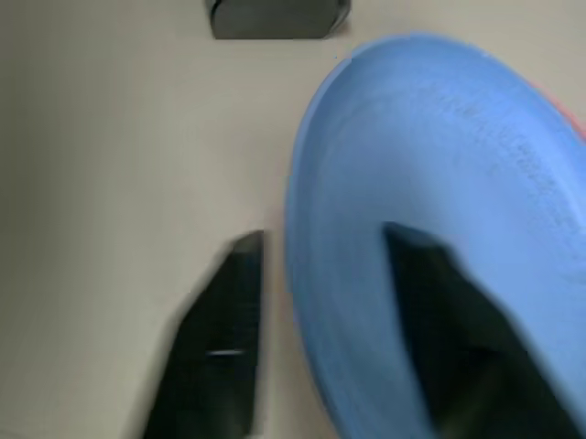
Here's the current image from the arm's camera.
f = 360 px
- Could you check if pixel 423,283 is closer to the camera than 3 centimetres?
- No.
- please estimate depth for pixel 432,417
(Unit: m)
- Around 0.070 metres.
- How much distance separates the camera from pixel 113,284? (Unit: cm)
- Around 12.4 centimetres.
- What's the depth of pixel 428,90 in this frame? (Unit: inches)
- Around 6.5 inches.
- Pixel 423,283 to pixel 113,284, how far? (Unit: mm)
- Around 102 millimetres.
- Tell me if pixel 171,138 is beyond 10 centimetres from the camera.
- Yes.
